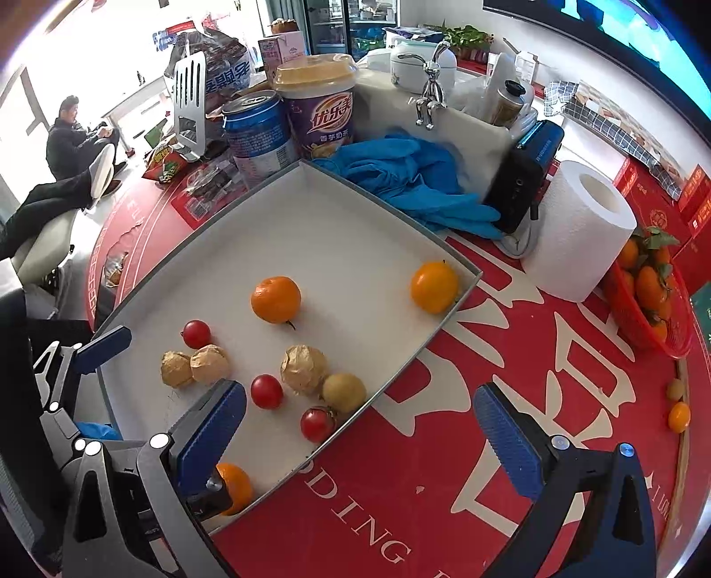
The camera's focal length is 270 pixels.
Operator: Guess how far the spot at [276, 300] is from the lens. Use inches.
Robot: 7.1
Operator: depth from camera for the spot at [388, 429]
Use inches.
Robot: 6.6
Operator: distance camera the spot at [165, 411]
Use inches.
Robot: 6.7
Operator: how far away is the spot at [276, 300] from the spot at [281, 99]
Use inches.
Robot: 7.4
Operator: Are the camera and the spot at [457, 479] separated by more than 8.7 in?
Robot: no
Operator: whats closer to the camera the spot at [204, 432] or the spot at [281, 99]
Robot: spot at [204, 432]
Operator: How far does the camera sit from the spot at [414, 179]? Use inches.
Robot: 8.9
